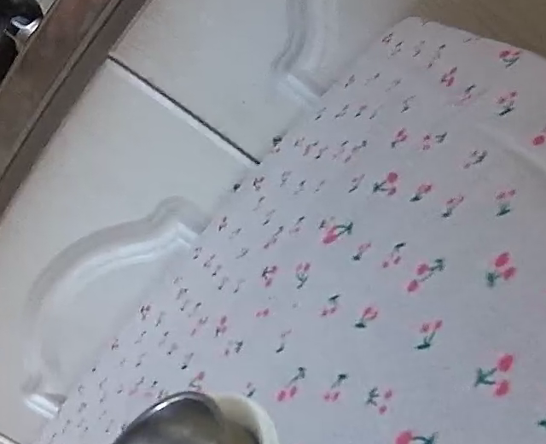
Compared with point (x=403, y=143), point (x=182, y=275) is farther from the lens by 6.9 inches.
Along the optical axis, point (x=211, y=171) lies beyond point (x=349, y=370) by 10.3 inches.
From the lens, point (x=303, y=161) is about 16.0 inches away.
